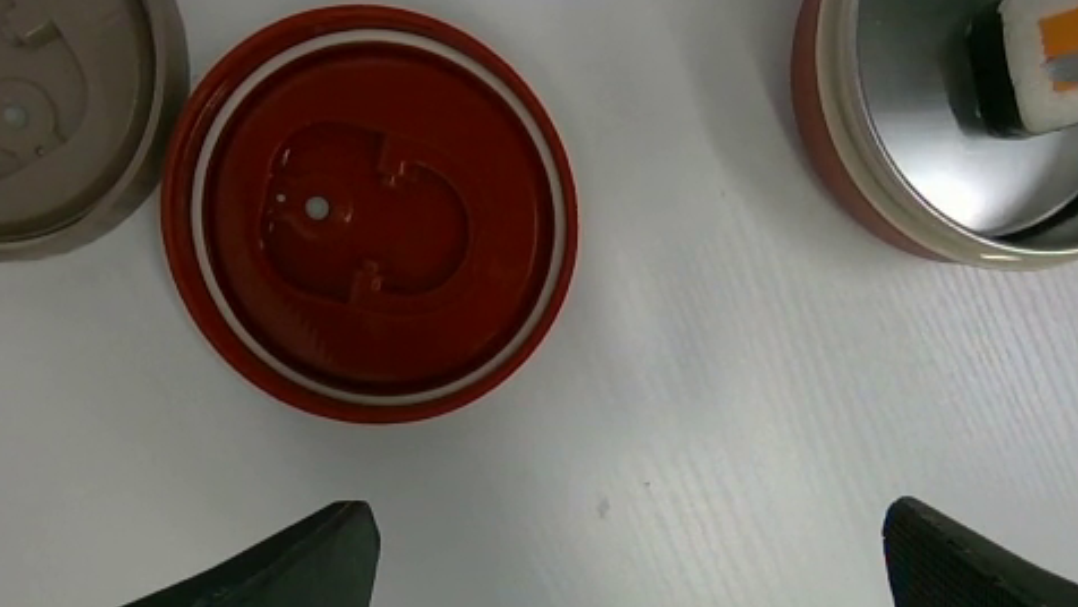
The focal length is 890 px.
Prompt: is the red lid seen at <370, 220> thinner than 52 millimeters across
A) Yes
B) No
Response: B

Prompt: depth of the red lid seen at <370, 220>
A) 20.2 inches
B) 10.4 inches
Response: B

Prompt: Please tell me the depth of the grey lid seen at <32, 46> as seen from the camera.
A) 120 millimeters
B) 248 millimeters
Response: B

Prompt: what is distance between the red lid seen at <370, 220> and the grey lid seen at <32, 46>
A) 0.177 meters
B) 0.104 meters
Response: B

